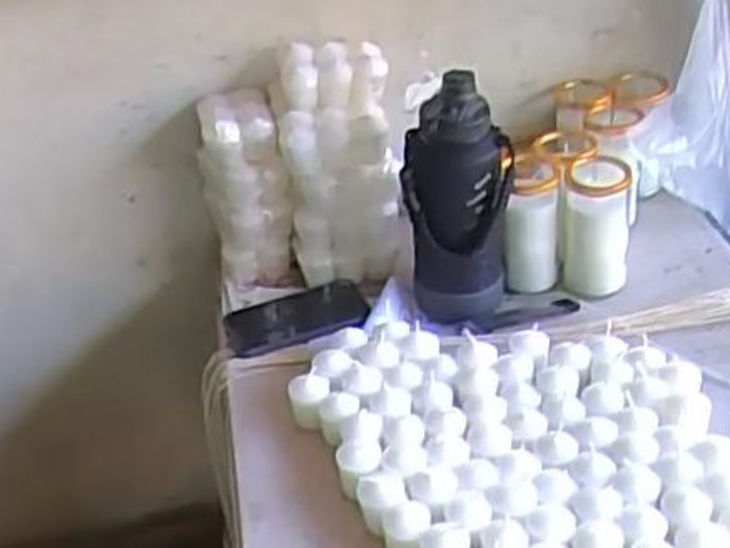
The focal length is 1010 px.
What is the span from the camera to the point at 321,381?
0.989 m

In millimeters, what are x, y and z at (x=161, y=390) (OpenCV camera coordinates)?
(-281, 160, 1404)

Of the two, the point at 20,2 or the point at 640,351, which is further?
the point at 20,2

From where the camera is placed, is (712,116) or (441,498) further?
(712,116)

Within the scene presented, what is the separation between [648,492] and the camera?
836 mm

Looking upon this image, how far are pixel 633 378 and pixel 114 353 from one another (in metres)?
0.730

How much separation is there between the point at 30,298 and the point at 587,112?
2.477 feet

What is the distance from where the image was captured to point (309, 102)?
3.862 feet

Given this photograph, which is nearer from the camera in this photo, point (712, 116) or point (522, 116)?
point (712, 116)

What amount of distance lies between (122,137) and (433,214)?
0.412 m

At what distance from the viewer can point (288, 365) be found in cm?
105.3

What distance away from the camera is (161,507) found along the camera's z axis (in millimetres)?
1484

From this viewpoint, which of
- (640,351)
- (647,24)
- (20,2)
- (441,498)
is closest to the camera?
(441,498)

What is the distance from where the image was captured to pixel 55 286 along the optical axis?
4.354 feet

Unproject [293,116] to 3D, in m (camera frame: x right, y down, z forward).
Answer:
(-0.080, -0.175, 1.124)

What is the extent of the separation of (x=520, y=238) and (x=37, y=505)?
0.841 metres

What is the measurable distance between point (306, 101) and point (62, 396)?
56.0 cm

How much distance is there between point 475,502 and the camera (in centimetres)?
84.3

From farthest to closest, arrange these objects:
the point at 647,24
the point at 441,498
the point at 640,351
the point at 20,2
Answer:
1. the point at 647,24
2. the point at 20,2
3. the point at 640,351
4. the point at 441,498

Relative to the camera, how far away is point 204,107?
116.8cm

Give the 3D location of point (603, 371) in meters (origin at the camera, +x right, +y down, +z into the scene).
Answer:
(0.230, 0.094, 0.967)

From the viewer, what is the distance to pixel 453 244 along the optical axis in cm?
106.9

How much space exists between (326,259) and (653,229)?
0.430 meters
